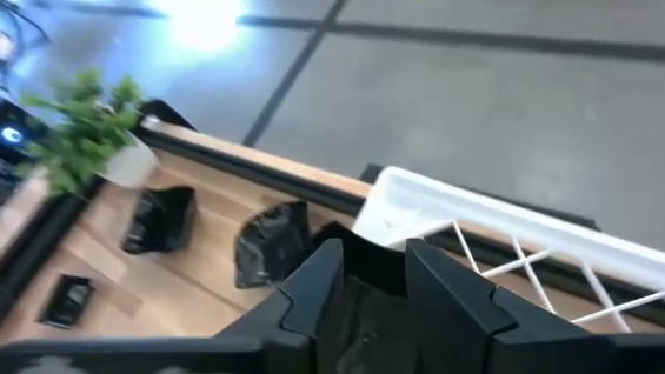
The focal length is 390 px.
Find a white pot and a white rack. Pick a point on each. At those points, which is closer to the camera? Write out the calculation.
White pot: pixel (132, 162), depth ~ 50.8 cm
White rack: pixel (414, 206), depth ~ 23.2 cm
Depths: 23.2 < 50.8
Answer: white rack
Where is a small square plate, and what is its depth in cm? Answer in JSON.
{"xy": [72, 292], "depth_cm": 48.1}
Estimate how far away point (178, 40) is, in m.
2.348
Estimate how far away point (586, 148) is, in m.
1.203
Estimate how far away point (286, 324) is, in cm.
6.2
